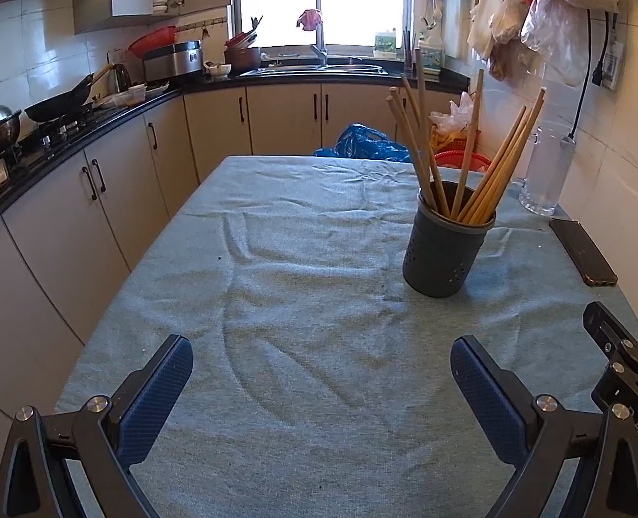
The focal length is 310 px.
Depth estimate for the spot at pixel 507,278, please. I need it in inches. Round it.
Around 13 in
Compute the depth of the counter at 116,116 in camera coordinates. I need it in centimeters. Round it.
Around 90 cm
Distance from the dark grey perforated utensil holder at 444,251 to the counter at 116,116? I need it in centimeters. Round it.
Around 123 cm
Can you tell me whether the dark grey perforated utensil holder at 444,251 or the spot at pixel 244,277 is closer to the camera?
The dark grey perforated utensil holder at 444,251
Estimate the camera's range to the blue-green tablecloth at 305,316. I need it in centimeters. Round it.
Around 30 cm
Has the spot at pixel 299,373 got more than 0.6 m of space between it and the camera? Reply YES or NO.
NO
